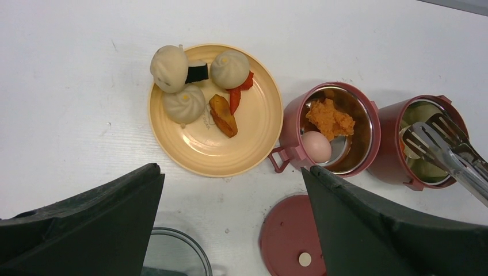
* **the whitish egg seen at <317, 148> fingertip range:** 26 cm
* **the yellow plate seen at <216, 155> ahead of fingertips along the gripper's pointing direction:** 14 cm
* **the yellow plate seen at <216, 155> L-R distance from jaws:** 4 cm to the left
